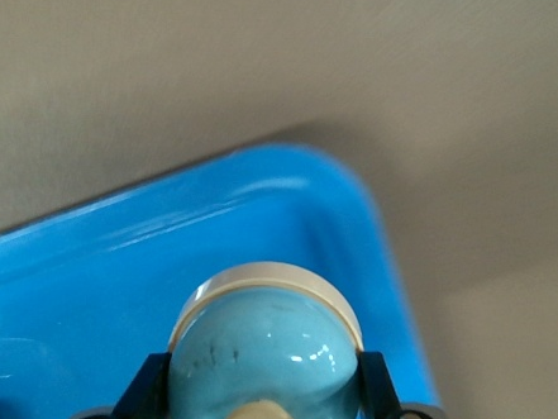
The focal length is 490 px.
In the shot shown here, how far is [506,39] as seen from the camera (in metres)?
0.18

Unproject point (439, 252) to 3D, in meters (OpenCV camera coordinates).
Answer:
(0.067, 0.018, 0.203)

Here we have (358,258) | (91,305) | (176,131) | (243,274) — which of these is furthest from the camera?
(91,305)

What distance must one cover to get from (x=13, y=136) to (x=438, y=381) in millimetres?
211

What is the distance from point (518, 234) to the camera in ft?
0.65

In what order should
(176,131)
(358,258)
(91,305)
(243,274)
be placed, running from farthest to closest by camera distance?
(91,305) → (176,131) → (358,258) → (243,274)

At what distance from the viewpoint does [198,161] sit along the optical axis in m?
0.20

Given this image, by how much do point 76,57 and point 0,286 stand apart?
0.10 m

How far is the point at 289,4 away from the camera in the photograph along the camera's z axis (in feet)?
0.58

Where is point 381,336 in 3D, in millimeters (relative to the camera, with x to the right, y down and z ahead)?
(38, 47, 182)

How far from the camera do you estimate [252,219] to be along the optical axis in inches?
7.87

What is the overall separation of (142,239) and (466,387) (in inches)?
6.25

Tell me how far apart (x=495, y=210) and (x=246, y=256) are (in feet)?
0.34

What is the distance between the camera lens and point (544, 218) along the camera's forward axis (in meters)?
0.20

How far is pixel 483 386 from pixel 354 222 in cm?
11.5

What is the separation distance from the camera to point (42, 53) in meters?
0.19

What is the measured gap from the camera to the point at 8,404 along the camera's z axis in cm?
23.6

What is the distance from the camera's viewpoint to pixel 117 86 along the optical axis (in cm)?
19.1

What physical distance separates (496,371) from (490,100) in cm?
12.1

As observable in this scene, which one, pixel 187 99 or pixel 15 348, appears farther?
pixel 15 348

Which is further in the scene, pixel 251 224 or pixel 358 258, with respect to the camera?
pixel 251 224

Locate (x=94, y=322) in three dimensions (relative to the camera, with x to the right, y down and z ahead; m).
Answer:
(-0.081, 0.050, 0.220)
